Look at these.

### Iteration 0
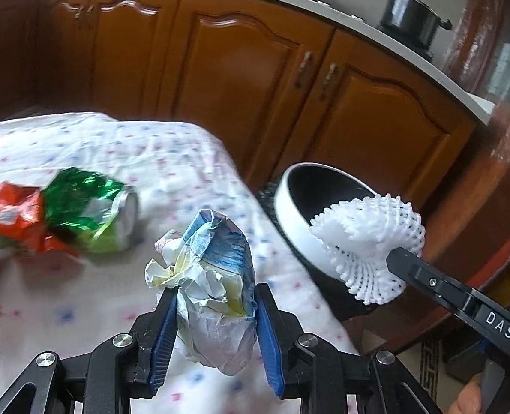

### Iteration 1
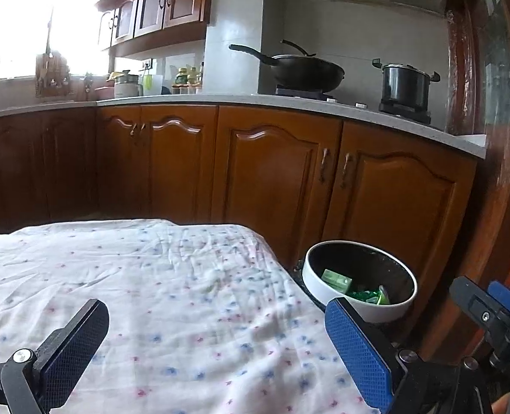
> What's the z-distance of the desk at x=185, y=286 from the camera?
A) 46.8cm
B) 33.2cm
B)
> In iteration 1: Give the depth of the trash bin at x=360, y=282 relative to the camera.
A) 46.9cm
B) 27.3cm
A)
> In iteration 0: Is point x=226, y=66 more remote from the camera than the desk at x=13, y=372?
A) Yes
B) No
A)
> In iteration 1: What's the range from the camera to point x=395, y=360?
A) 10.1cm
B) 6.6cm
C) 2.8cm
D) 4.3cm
B)
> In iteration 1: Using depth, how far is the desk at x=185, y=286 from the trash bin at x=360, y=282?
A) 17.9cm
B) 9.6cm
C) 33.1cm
C)
